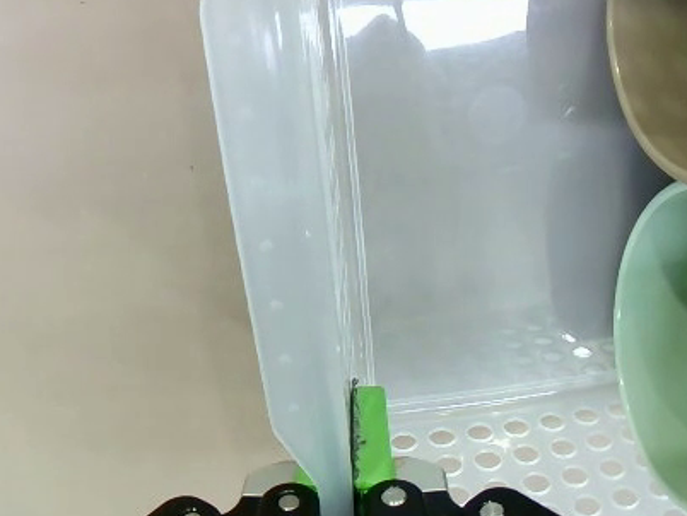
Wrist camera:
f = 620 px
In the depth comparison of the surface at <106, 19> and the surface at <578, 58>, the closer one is the surface at <106, 19>.
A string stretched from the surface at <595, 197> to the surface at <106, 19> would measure 0.153 meters.
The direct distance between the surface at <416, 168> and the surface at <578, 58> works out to 0.058 meters.
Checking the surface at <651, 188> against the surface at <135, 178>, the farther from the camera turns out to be the surface at <651, 188>.
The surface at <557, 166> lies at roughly 0.179 meters from the camera.
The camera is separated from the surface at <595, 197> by 0.185 meters.
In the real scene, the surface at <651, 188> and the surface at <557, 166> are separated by 0.038 meters, point to point.
